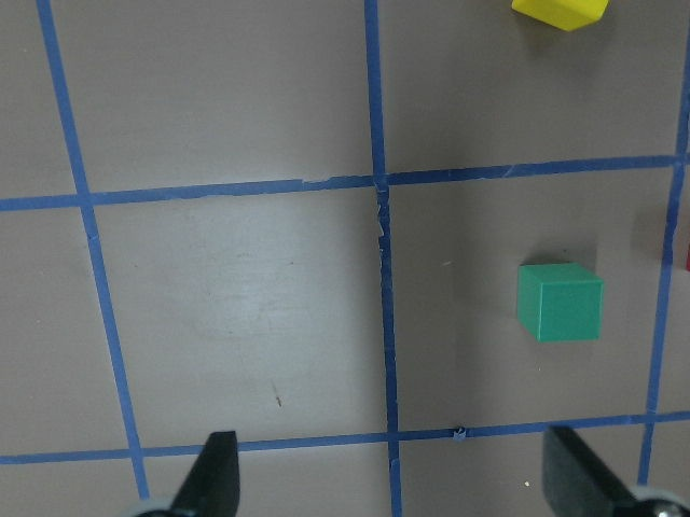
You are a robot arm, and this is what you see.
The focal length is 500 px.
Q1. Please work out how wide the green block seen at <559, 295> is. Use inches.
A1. 2.5 inches

